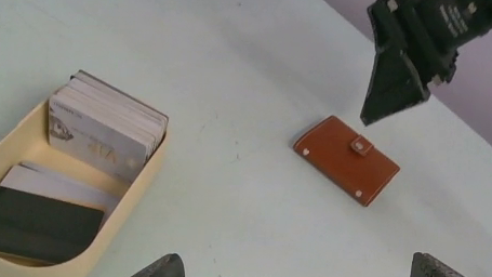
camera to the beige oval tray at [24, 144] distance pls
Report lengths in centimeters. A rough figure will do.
37 centimeters
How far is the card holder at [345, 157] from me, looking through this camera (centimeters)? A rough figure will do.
52 centimeters
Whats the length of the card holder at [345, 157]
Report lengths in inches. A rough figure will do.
4 inches
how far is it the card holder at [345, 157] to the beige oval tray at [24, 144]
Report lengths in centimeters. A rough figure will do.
31 centimeters
